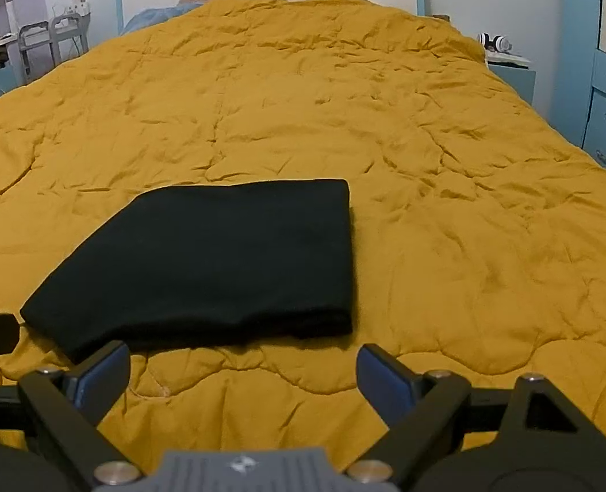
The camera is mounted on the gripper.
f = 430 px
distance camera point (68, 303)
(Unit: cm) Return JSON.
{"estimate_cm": 27.8}
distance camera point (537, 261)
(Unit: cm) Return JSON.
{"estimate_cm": 33.7}
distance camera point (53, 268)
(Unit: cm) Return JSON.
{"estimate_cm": 34.6}
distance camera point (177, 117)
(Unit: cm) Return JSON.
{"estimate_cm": 77.7}
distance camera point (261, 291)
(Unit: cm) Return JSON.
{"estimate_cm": 28.6}
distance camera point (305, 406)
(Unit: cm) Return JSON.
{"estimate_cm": 23.6}
